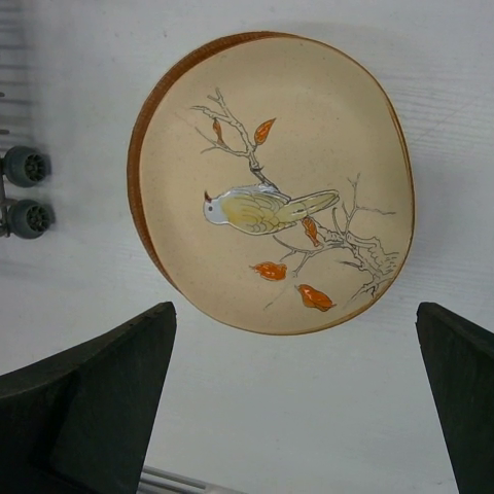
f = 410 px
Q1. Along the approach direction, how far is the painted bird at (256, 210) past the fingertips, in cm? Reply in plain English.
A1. In the gripper's forward direction, the gap from the tips to the painted bird at (256, 210) measures 13.5 cm.

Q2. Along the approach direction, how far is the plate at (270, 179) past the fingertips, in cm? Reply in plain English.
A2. In the gripper's forward direction, the gap from the tips to the plate at (270, 179) measures 14.6 cm.

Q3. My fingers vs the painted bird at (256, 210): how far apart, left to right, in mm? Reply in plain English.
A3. With respect to the gripper tips, the lateral displacement of the painted bird at (256, 210) is 28 mm to the left.

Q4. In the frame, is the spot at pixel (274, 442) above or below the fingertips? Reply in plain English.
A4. In the frame, the spot at pixel (274, 442) is below the fingertips.

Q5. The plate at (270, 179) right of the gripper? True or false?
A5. False.

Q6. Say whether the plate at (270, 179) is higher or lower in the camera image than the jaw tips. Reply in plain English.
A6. In the camera image, the plate at (270, 179) appears higher than the jaw tips.

